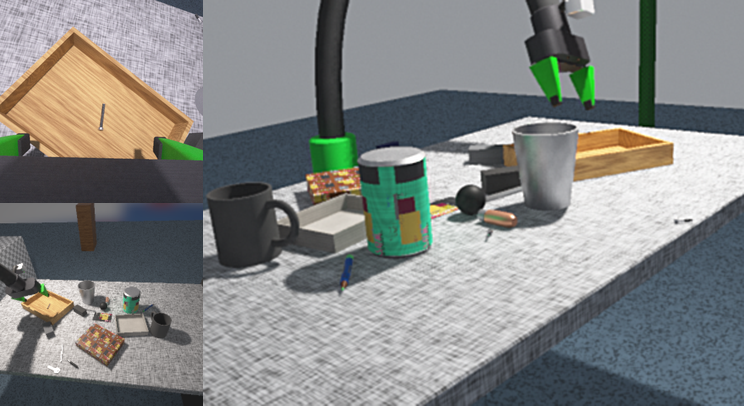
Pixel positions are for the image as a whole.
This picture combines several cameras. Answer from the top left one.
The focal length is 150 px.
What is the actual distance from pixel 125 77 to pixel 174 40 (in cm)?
14.9

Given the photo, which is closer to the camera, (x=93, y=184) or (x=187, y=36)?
(x=93, y=184)

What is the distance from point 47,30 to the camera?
0.802 ft

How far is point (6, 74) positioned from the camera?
217mm

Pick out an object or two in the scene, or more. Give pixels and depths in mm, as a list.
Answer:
- tray [76, 102]: 225 mm
- bolt [102, 117]: 222 mm

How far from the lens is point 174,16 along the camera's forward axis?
30.9 centimetres

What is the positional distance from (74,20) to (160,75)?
0.17 m

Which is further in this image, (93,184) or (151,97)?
(151,97)

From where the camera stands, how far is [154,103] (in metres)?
0.24

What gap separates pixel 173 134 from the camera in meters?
0.23

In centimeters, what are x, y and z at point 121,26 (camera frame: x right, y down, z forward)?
(3.6, -13.5, 27.6)

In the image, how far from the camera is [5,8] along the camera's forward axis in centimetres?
23.9

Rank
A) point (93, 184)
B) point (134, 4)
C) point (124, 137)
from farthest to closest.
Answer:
point (134, 4) > point (124, 137) > point (93, 184)

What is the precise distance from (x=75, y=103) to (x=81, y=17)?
14.9cm

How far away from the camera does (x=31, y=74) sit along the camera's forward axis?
0.19 m

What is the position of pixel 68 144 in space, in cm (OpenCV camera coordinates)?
(-4.4, 5.8, 21.0)

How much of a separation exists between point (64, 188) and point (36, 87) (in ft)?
0.65

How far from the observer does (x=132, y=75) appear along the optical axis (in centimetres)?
21.8
